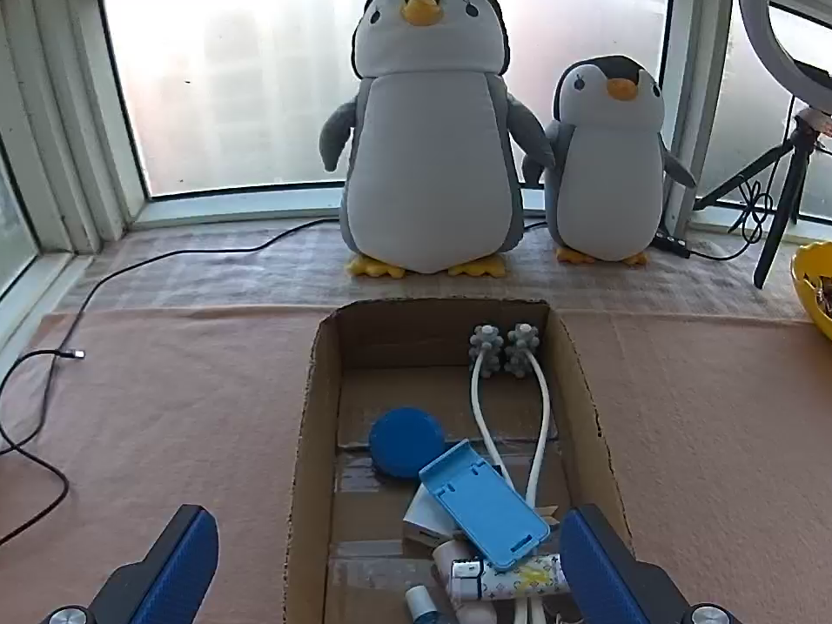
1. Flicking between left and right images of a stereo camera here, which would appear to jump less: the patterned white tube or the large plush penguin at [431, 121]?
The large plush penguin.
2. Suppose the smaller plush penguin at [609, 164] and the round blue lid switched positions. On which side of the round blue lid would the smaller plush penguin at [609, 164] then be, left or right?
Left.
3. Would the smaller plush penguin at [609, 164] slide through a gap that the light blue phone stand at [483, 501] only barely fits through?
No.
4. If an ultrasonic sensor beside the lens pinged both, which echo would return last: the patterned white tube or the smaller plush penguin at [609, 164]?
The smaller plush penguin.
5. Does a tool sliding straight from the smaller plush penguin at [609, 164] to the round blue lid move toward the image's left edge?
Yes.
